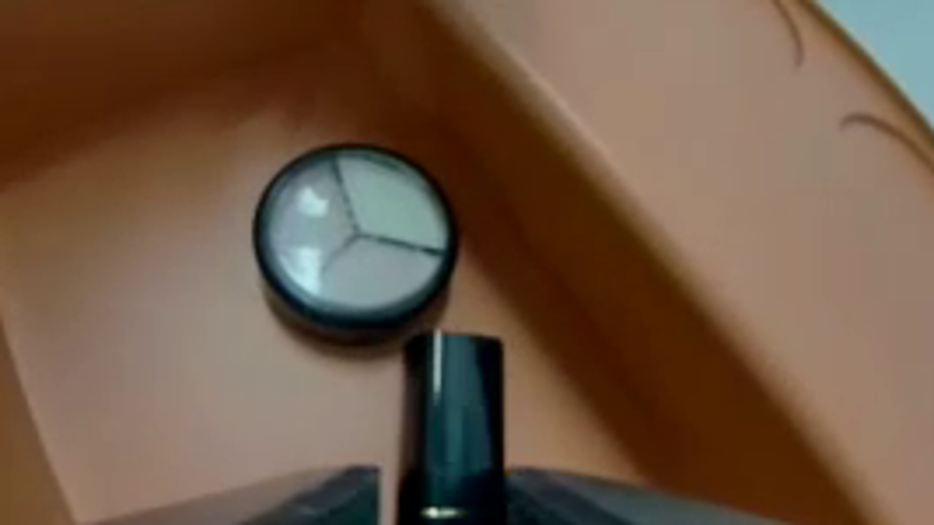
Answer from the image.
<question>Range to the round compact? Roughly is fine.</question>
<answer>13 cm, roughly.</answer>
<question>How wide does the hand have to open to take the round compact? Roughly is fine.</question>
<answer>Looks like 5 cm.</answer>
